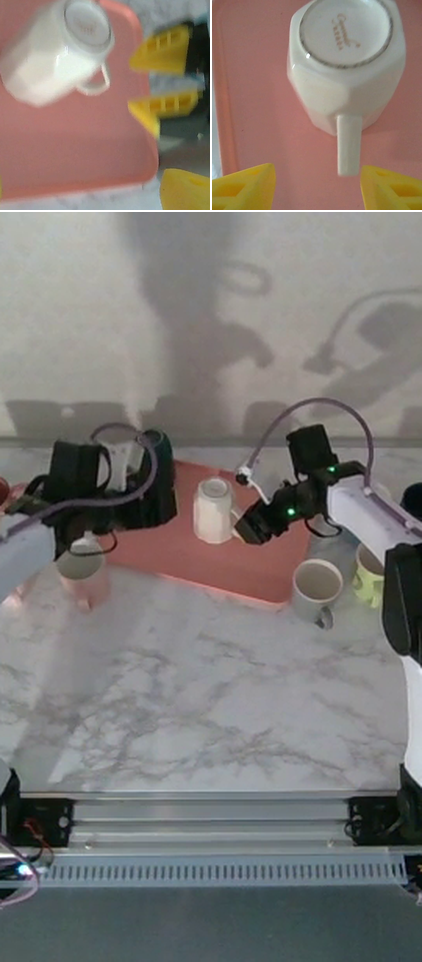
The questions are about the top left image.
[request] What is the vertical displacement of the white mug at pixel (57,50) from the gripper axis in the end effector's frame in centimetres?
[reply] 1.4 centimeters up
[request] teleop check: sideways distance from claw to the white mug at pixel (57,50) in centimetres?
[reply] 1.9 centimeters to the left
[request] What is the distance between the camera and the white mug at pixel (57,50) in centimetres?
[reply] 19.1 centimeters
